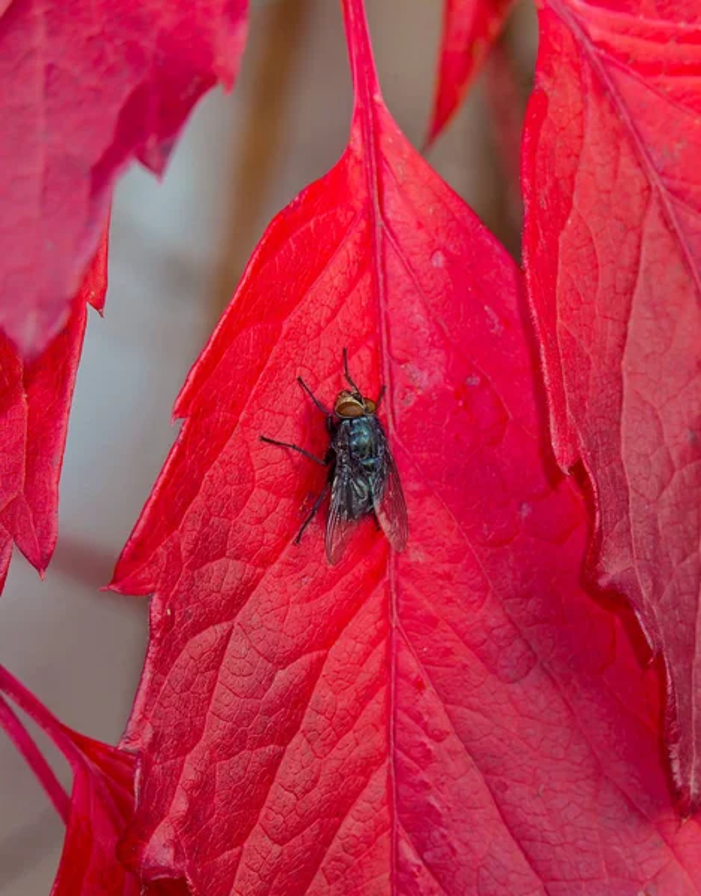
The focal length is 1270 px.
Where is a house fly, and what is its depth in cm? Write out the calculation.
Position in the image: (354, 471)
Edges: (344, 348), (395, 550)
Size in pixels = √((395 - 344)² + (550 - 348)²) = 208 px
True size ≈ 1.3 cm
Depth = focal length × true size / size in pixels = 1270 × 1.3 / 208 = 7.9 cm
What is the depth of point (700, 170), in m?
0.072
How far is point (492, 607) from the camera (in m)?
0.074
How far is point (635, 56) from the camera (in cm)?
7.3
